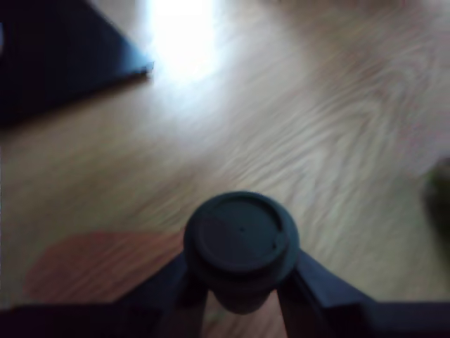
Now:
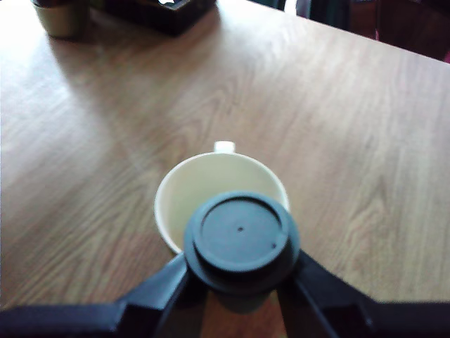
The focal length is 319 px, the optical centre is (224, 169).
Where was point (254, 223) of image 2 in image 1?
moved
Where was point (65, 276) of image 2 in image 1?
[287, 186]
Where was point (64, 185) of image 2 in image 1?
[270, 91]
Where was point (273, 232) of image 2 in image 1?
moved
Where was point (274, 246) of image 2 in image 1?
moved
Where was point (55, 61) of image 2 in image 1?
out of view
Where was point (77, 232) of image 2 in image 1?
[294, 142]
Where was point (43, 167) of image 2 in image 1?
[243, 68]
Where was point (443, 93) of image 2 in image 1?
out of view
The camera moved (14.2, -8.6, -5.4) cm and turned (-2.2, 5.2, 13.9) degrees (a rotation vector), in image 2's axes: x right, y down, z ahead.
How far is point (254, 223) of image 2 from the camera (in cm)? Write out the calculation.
Same point in image 1: it moved, so can't triangulate
Depth ≈ 9.0 cm
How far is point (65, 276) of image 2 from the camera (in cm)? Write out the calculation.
Same point in image 1: (287, 186)
Lens distortion: small
Without the rotation = (287, 186) rotated by (2.2, -5.2, -13.9) degrees = (258, 162)
Disparity in x = 258 − 65 = 193 px
Pixels from centre = 258 − 224 = 34 px
Depth = (focal length × move right − pixels from centre × move ahead) ÷ disparity = (319 × 14.2 − 34 × (-5.4)) ÷ 193 = (4529.8 − (-183.6)) ÷ 193 = 4713.4 ÷ 193 = 24.4 cm
